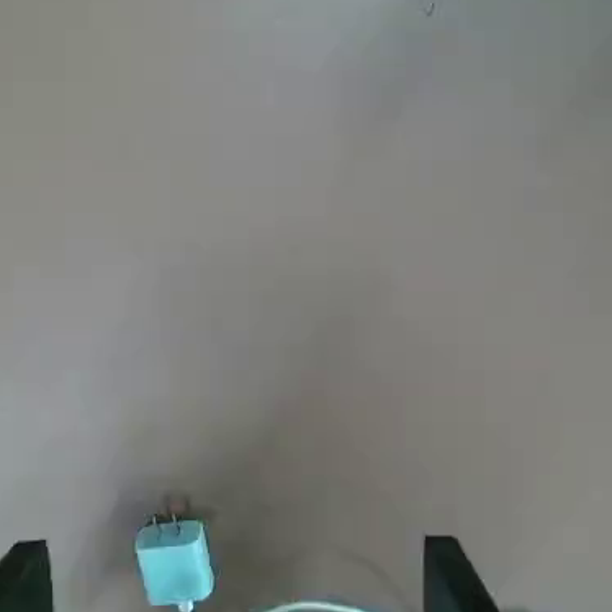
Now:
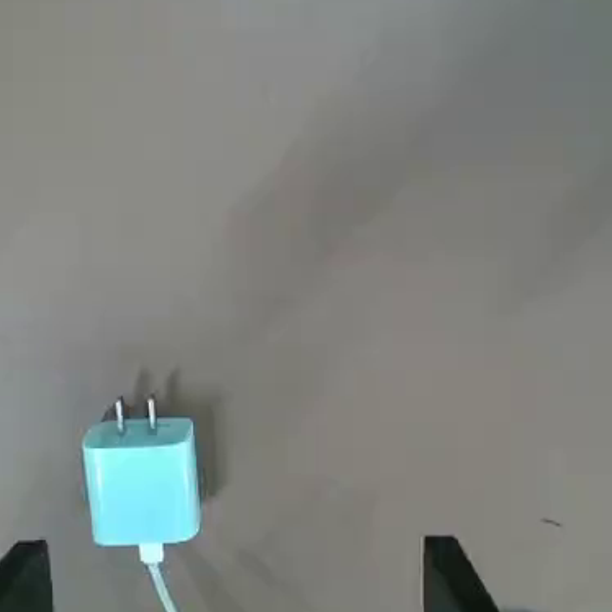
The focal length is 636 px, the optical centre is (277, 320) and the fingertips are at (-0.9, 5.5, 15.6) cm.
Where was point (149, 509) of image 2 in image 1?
[182, 580]
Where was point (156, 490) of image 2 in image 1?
[184, 566]
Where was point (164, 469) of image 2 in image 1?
[187, 557]
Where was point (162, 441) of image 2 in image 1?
[185, 538]
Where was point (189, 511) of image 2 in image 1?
[206, 577]
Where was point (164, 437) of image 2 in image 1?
[185, 535]
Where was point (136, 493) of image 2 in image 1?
[172, 570]
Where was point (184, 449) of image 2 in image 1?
[197, 543]
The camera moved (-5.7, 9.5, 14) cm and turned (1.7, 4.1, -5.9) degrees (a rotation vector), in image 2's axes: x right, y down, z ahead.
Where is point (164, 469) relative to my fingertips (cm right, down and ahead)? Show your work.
Same point in image 1: (187, 557)
Lens distortion: small
Corrected for the turn = (187, 557) rotated by (-1.7, -4.1, 5.9) degrees = (113, 569)
Parallax in y = 569 − 469 = 100 px
Pixels from centre = 569 − 320 = 249 px
Depth = (focal length × move down − pixels from centre × move ahead) ÷ parallax = (636 × 9.5 − 249 × 14) ÷ 100 = (6042 − 3486) ÷ 100 = 2556 ÷ 100 = 25.6 cm
Right of the camera = (x − centre x) × depth ÷ focal length = (164 − 277) × 25.6 ÷ 636 = -4.5 cm
Down from the camera = (y − centre y) × depth ÷ focal length = (469 − 320) × 25.6 ÷ 636 = 6.0 cm
From the fingertips = (right, down, depth) − fingertips = (-4.5, 6.0, 25.6) − (-0.9, 5.5, 15.6) = (-3.6, 0.5, 10.0) cm
Between the fingers? no
